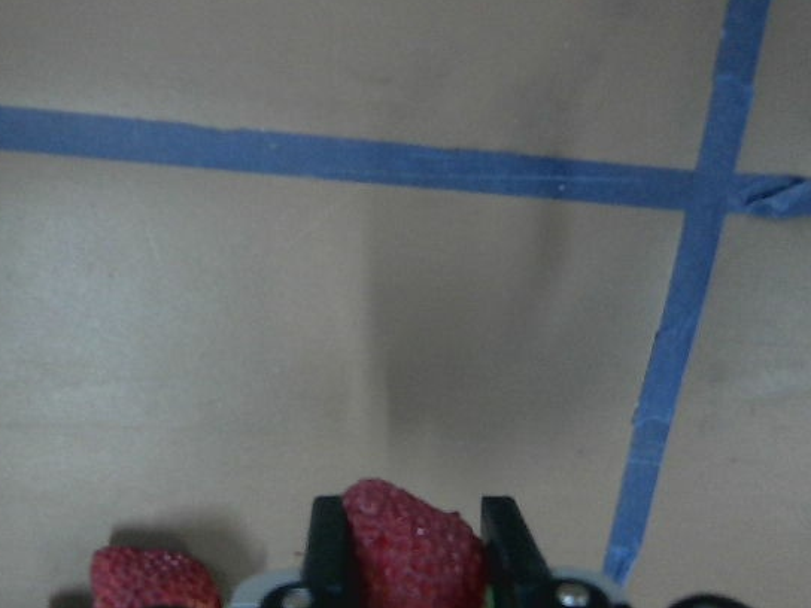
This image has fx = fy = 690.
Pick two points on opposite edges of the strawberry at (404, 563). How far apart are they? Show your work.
Actual size ≈ 2.6 cm
Edges: (357, 567), (485, 557)
Size in pixels = √((485 − 357)² + (567 − 557)²) = 128 px
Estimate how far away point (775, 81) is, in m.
0.164
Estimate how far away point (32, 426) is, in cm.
17.9
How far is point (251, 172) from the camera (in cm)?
16.4
